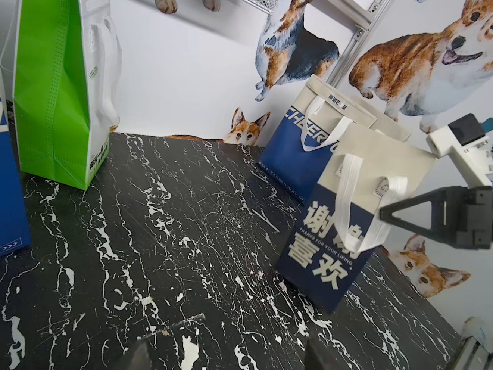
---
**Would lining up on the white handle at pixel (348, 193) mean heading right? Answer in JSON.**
{"value": true}

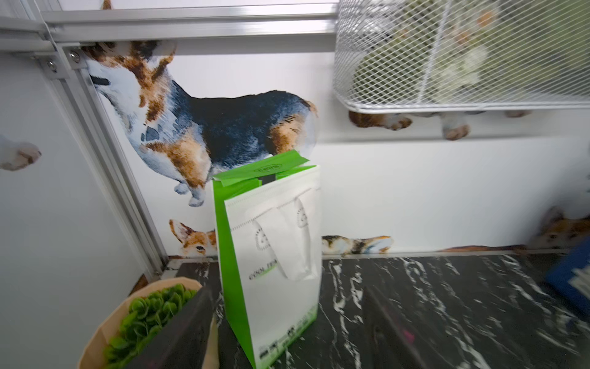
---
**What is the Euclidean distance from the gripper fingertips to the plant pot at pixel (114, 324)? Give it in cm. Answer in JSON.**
{"value_cm": 28.6}

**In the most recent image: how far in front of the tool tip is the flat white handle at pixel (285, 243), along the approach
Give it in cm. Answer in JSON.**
{"value_cm": 10.3}

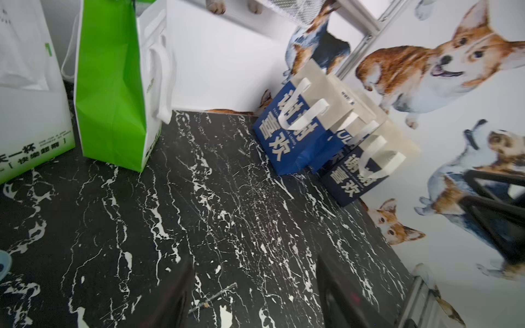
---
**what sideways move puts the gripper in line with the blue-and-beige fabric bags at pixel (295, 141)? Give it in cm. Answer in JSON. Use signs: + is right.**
{"right_cm": 10.8}

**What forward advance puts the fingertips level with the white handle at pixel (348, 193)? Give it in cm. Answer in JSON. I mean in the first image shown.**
{"value_cm": 27.7}

